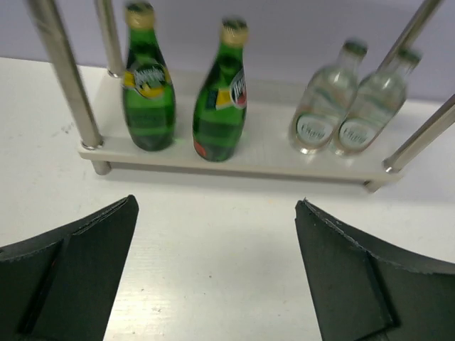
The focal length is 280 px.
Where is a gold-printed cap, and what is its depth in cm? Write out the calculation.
Pixel: (234, 28)
Edge pixels: (234, 17), (234, 46)
Apparent size = 46 - 17 = 29 px
Real size ≈ 2.9 cm
Depth = focal length × real size / apparent size = 280 × 2.9 / 29 = 28.0 cm
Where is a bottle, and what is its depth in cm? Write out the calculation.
Pixel: (220, 109)
Edge pixels: (202, 85), (246, 93)
Apparent size = √((246 - 202)² + (93 - 85)²) = 45 px
Real size ≈ 5.0 cm
Depth = focal length × real size / apparent size = 280 × 5.0 / 45 = 31.1 cm
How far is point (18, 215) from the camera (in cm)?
38.1
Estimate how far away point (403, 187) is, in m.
0.50
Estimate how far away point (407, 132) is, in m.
0.59
